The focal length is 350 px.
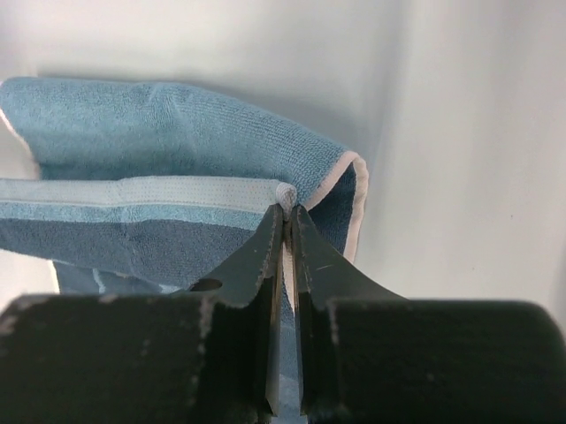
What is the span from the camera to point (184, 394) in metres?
0.035

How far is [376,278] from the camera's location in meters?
0.212

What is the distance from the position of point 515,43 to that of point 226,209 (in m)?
0.171

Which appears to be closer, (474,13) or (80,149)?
(474,13)

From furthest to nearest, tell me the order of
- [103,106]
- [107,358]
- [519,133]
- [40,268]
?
1. [40,268]
2. [103,106]
3. [519,133]
4. [107,358]

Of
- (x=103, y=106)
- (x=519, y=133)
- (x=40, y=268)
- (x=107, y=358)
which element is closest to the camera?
(x=107, y=358)

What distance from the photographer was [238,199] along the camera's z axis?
0.190m

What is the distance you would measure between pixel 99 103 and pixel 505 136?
264 mm

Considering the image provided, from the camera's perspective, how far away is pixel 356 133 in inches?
8.20

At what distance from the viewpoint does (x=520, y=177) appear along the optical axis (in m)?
0.182

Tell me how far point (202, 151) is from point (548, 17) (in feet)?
0.654

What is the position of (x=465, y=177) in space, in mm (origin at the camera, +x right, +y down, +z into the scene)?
(103, -3, 190)

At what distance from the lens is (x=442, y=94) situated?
0.191 metres

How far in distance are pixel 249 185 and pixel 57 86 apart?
18.5 cm

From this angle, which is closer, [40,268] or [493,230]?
[493,230]

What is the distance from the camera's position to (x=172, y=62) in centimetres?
24.6

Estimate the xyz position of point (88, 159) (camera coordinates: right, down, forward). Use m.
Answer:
(-0.147, -0.018, 0.269)

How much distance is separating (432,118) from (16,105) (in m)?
0.289

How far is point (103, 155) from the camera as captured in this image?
10.42 inches

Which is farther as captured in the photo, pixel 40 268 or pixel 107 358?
pixel 40 268

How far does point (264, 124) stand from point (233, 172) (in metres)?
0.035

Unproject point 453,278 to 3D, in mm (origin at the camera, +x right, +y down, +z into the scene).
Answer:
(101, 56, 197)

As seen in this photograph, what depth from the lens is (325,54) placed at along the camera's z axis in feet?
0.689
